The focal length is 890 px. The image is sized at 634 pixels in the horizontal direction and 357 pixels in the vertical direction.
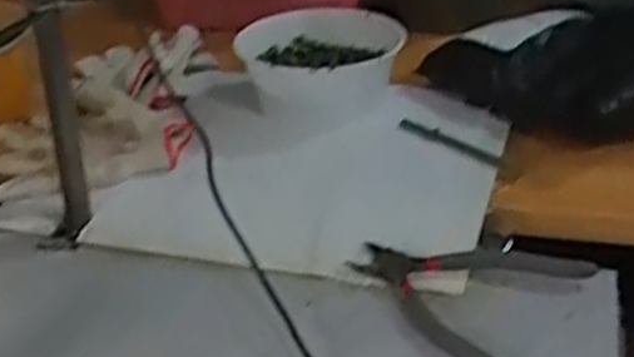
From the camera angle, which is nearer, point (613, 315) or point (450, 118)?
point (613, 315)

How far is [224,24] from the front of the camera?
123.5 cm

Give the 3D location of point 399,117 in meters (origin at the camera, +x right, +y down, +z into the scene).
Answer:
(0.081, -0.061, 0.894)

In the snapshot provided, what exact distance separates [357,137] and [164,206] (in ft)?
0.681

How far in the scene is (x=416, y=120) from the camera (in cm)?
89.8

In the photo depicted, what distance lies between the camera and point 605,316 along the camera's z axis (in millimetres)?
653

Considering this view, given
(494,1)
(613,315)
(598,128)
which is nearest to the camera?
(613,315)

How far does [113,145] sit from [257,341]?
0.321 m

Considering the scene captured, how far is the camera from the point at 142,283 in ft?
2.350

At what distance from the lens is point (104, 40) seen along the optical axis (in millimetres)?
1235

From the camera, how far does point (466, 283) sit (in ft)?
2.254

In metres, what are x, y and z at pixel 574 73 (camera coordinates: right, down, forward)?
(0.284, -0.116, 1.001)

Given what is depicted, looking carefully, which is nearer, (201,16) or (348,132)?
(348,132)

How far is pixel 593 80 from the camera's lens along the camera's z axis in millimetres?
1016

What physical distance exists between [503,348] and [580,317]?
8.2cm

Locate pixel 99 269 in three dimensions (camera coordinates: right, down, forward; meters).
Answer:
(-0.183, 0.077, 0.745)

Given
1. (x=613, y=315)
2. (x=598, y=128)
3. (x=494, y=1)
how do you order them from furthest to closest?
1. (x=494, y=1)
2. (x=598, y=128)
3. (x=613, y=315)

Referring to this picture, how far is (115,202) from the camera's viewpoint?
31.42 inches

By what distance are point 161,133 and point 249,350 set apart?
0.302 meters

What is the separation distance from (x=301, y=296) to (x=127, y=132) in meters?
0.295

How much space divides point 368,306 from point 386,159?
226 millimetres

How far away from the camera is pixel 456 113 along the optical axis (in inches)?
36.83

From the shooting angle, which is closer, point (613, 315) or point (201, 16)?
point (613, 315)
